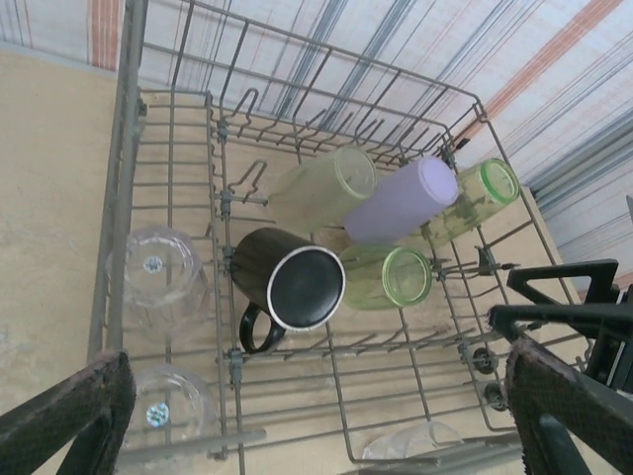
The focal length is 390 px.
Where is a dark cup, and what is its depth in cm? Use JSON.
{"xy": [291, 277], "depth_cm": 34.6}
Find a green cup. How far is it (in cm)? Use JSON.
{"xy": [390, 276], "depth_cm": 41.3}
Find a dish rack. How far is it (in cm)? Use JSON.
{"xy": [196, 150], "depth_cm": 51.7}
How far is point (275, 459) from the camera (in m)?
0.374
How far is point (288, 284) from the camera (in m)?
0.345
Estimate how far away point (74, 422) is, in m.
0.072
